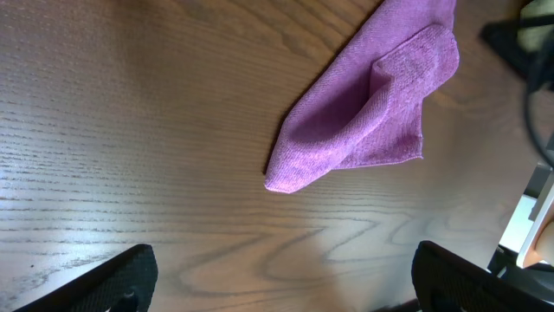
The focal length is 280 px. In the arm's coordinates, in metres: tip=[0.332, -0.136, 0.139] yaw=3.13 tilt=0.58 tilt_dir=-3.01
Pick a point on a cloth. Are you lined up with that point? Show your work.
Cloth: pixel (351, 128)
Spot straight below the gripper: (169, 138)
Gap right in the picture ≈ 0.173 m
Gap up in the picture ≈ -0.013 m, after correcting for the viewing angle (in raw pixels, the point is above the landing spot)
Picture right, in the arm's axes = (cos(yaw), sin(yaw)) = (cos(3.13), sin(3.13)) = (-1.000, 0.012)
Picture up, in the arm's axes = (-sin(yaw), cos(yaw)) = (-0.012, -1.000)
Move = gap right × picture right + gap up × picture up = 0.173 × (-1.000, 0.012) + (-0.013) × (-0.012, -1.000) = (-0.173, 0.015) m
Goal = tip + move = (0.332, -0.136) + (-0.173, 0.015) = (0.159, -0.121) m
Distance to move = √((-0.173)² + 0.015²) = 0.174 m
Lined up (within 0.02 m)? 0.174 ≥ 0.02, so no
